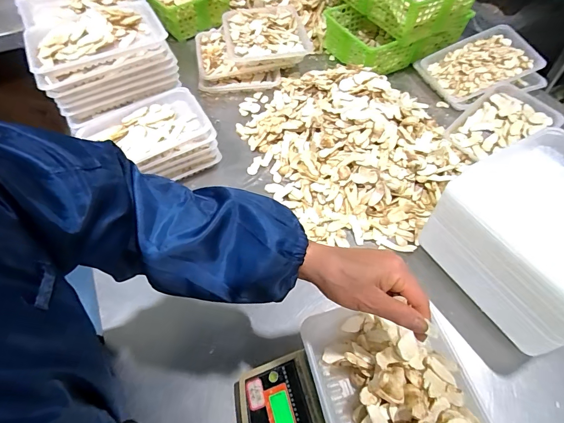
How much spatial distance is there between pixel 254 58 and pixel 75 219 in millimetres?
663

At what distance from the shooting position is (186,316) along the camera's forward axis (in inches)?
21.62

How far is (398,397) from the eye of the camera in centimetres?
33.3

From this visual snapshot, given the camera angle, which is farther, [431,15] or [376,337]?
[431,15]

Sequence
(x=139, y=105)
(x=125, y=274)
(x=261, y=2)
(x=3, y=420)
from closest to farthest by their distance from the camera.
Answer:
(x=3, y=420) < (x=125, y=274) < (x=139, y=105) < (x=261, y=2)

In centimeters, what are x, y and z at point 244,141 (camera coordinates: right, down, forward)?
(-8.4, -15.7, 76.9)

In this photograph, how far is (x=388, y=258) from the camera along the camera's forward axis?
1.033 feet

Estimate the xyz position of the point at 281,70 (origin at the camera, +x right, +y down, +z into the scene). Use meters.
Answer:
(-0.001, -0.364, 0.881)

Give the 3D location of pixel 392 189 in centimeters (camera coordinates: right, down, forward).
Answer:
(20.2, -4.0, 62.6)

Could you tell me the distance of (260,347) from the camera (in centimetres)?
51.9

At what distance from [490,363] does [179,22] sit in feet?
3.57

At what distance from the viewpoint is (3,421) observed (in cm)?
17.5

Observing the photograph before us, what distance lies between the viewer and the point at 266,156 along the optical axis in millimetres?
739

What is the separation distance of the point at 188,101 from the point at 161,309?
415mm

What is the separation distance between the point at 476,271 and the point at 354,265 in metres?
0.29

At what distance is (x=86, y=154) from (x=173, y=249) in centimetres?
10.8

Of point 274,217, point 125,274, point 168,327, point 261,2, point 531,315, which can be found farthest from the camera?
point 261,2

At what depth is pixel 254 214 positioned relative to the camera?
30.8 cm

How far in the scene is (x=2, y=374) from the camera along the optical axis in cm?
17.6

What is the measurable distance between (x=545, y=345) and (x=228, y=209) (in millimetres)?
456

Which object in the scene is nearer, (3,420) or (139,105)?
(3,420)

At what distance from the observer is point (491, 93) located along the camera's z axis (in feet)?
2.48
